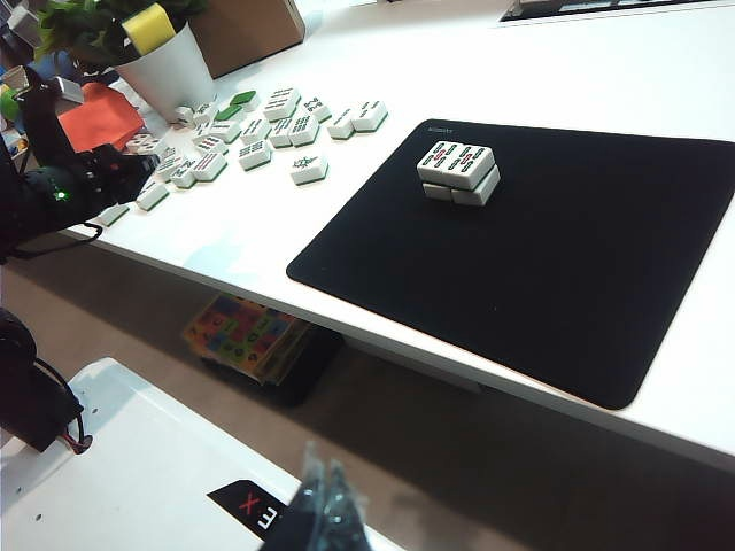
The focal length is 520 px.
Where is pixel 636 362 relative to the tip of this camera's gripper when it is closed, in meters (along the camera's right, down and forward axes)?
(0.190, 0.024, 0.266)

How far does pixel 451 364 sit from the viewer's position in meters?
0.428

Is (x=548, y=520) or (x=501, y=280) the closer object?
(x=501, y=280)

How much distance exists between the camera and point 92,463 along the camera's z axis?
0.525 meters

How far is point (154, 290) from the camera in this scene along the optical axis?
6.635ft

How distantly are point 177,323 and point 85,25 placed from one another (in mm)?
1166

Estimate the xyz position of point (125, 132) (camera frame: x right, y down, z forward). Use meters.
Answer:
(-0.462, -0.263, 0.975)

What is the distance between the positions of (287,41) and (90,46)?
371 millimetres

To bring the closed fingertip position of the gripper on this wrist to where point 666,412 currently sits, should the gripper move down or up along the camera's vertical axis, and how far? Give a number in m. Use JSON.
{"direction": "down", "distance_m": 0.052}

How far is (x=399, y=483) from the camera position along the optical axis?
1162mm

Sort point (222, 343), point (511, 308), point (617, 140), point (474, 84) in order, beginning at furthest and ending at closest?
point (222, 343)
point (474, 84)
point (617, 140)
point (511, 308)

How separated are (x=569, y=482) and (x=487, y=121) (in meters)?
0.769

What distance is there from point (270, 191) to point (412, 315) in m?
0.335

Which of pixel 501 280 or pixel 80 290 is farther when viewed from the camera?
pixel 80 290

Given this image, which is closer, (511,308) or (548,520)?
(511,308)

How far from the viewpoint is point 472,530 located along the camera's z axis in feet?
3.426

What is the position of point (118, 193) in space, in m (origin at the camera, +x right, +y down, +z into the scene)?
(-0.255, -0.080, 0.524)

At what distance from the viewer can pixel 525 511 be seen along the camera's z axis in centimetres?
103.5

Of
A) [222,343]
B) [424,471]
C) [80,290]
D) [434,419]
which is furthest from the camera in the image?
[80,290]

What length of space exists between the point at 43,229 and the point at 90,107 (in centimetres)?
58.2

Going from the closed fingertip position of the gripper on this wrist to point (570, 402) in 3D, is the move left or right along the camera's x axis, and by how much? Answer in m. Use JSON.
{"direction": "right", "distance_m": 0.145}

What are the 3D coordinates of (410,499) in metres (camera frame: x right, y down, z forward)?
(0.078, 0.487, 1.128)

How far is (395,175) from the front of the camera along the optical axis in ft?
2.040

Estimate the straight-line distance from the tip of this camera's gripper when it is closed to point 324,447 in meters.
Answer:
1.262

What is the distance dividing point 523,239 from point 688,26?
375 mm

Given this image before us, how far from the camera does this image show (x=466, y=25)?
2.743ft

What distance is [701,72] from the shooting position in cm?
54.9
